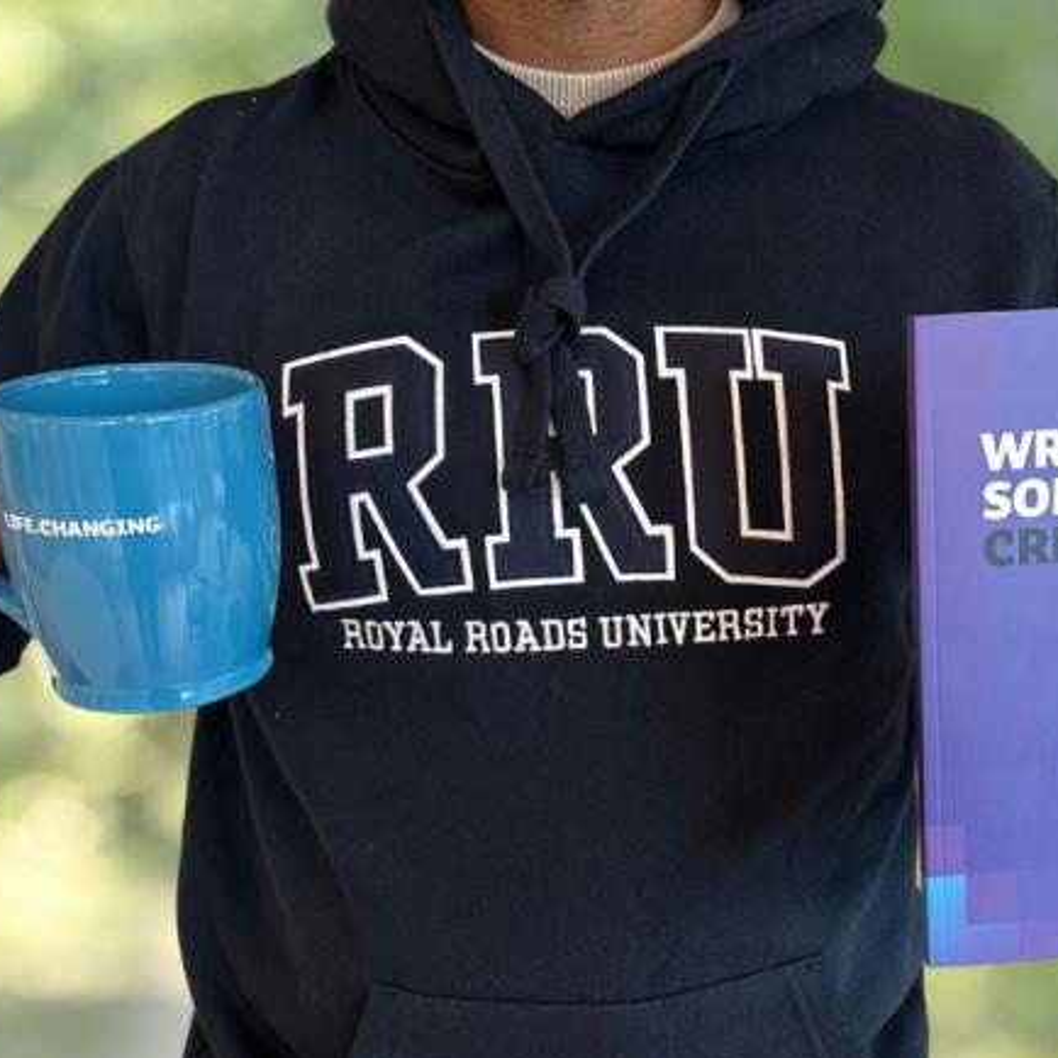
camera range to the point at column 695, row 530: 117.0 cm
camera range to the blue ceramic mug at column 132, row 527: 99.4 cm
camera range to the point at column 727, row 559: 117.4 cm
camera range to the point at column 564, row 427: 114.9 cm
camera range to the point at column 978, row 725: 107.9 cm
